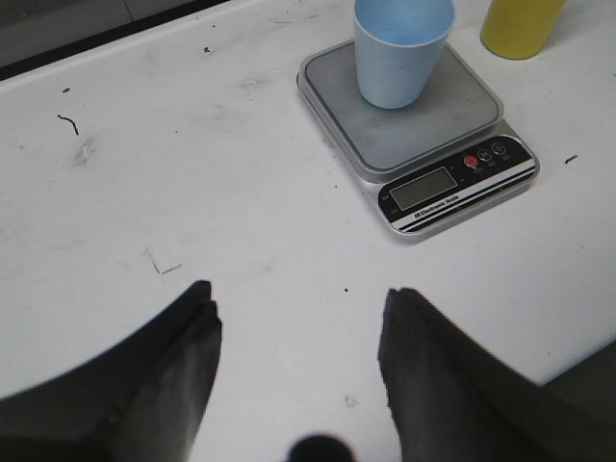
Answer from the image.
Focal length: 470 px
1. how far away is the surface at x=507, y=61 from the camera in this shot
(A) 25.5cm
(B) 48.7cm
(B) 48.7cm
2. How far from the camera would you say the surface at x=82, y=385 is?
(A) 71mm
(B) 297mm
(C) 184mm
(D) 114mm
(A) 71mm
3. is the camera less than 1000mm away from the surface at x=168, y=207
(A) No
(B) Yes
(B) Yes
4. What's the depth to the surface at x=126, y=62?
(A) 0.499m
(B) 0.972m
(A) 0.499m
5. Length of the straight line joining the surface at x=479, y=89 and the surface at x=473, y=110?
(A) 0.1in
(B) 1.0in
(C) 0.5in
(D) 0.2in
(B) 1.0in
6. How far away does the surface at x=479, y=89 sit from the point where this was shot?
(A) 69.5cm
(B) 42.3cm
(B) 42.3cm
